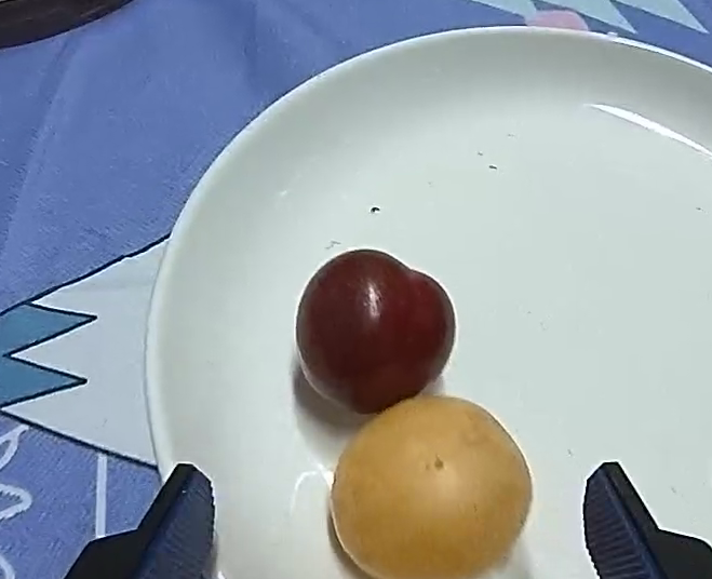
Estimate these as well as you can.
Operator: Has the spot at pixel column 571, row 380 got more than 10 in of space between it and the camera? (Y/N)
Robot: N
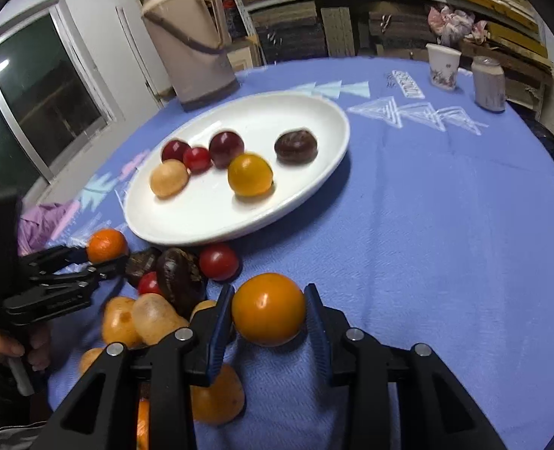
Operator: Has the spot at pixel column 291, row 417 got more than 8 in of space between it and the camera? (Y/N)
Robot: N
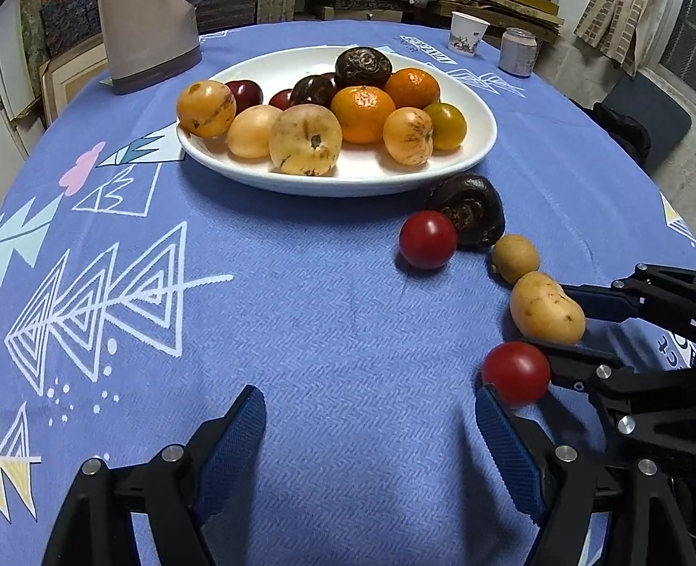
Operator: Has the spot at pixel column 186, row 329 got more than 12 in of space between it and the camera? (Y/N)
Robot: N
